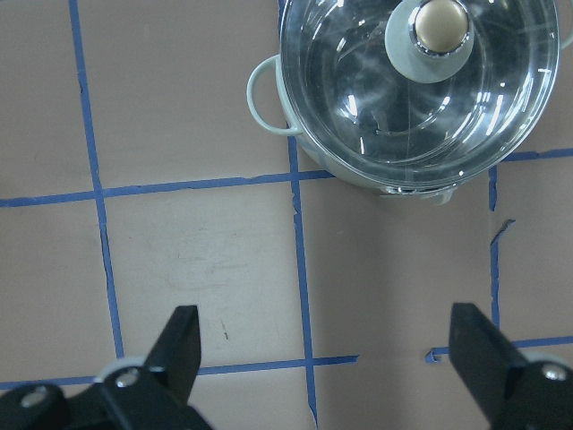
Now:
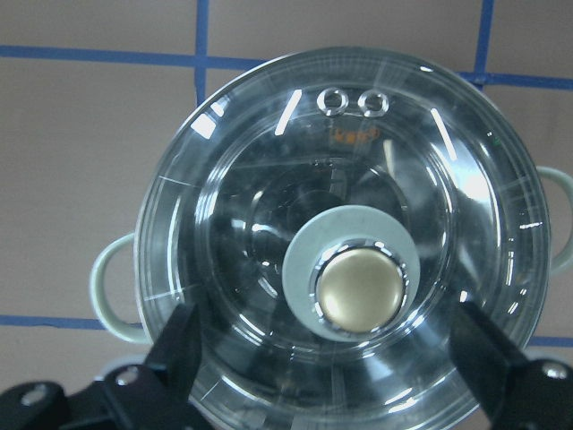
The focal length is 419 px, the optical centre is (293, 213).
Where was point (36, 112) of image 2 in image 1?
[159, 24]
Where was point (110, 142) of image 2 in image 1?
[216, 39]
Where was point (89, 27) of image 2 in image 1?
out of view
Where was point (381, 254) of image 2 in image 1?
[448, 0]
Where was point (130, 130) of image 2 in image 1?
[230, 27]
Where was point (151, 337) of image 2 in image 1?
[296, 118]
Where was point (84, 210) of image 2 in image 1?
[202, 94]
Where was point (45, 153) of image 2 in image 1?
[169, 54]
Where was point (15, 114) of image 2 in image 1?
[144, 27]
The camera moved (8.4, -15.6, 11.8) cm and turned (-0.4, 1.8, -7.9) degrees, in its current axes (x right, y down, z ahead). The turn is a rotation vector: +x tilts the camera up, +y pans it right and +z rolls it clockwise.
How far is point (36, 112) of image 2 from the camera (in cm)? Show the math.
Match in image 1: (159, 24)
Lens distortion: small
Corrected for the turn = (159, 24) rotated by (0.4, -1.8, 7.9) degrees = (172, 1)
Disparity in x = 172 - 36 = 136 px
Pixels from centre = 172 - 293 = -121 px
Depth = (focal length * move right - pixels from centre * move ahead) / disparity = (419 * 8.4 - (-121) * 11.8) / 136 = (3519.6 - (-1427.8)) / 136 = 4947.4 / 136 = 36.4 cm
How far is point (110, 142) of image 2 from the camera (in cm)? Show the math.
Match in image 1: (216, 39)
Lens distortion: small
Corrected for the turn = (216, 39) rotated by (0.4, -1.8, 7.9) degrees = (227, 25)
Disparity in x = 227 - 110 = 117 px
Pixels from centre = 227 - 293 = -66 px
Depth = (focal length * move right - pixels from centre * move ahead) / disparity = (419 * 8.4 - (-66) * 11.8) / 117 = (3519.6 - (-778.8)) / 117 = 4298.4 / 117 = 36.7 cm
